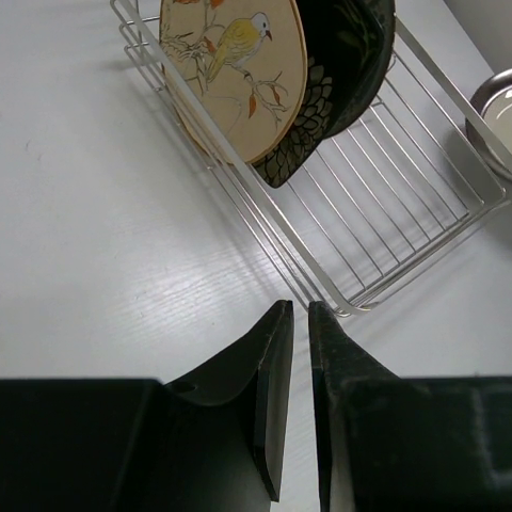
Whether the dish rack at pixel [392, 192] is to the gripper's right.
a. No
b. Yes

b.

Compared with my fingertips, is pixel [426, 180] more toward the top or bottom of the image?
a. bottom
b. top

b.

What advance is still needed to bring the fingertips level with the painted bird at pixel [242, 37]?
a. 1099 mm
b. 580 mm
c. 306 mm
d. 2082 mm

c.

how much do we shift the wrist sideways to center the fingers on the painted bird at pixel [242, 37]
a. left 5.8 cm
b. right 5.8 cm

a.

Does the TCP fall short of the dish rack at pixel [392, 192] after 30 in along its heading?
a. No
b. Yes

a.

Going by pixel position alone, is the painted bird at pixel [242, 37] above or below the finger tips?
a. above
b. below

a.

